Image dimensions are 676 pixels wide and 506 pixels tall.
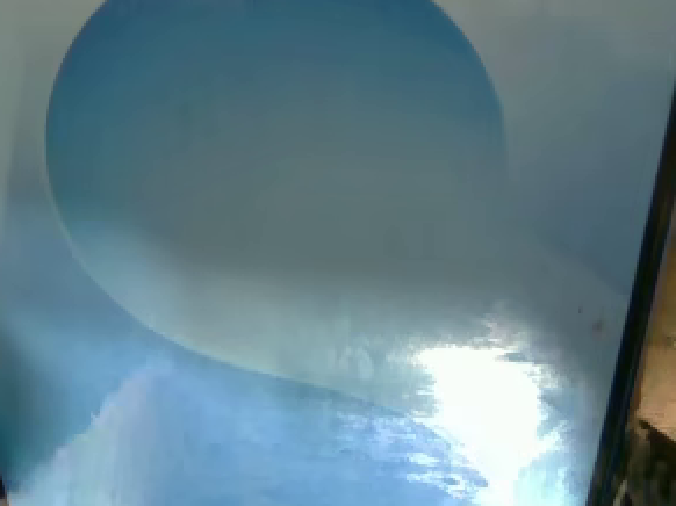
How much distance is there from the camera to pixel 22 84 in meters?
0.073

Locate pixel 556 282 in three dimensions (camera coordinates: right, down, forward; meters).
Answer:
(0.024, 0.003, 0.085)

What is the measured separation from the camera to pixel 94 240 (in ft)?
0.268

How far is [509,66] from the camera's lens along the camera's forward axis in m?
0.073

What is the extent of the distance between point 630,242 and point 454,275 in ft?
0.064

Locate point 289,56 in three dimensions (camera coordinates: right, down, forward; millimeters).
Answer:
(-5, -19, 72)

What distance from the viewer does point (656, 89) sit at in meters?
0.075

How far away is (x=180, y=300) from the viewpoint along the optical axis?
0.279 feet

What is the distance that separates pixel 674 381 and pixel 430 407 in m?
0.030

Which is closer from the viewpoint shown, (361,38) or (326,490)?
(361,38)

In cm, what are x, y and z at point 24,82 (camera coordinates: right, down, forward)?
(-3.2, -1.7, 7.3)

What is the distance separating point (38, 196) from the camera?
7.9 centimetres

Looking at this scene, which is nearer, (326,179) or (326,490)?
(326,179)

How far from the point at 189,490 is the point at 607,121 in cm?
6.8

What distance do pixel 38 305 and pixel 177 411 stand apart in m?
0.021

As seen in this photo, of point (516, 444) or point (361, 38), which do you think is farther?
point (516, 444)

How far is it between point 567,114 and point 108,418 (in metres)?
0.064

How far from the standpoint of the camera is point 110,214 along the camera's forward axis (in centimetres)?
8.0

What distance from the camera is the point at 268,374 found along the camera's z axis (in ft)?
0.295

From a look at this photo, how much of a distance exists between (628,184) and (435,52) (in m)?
0.025

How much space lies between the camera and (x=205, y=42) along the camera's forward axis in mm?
71
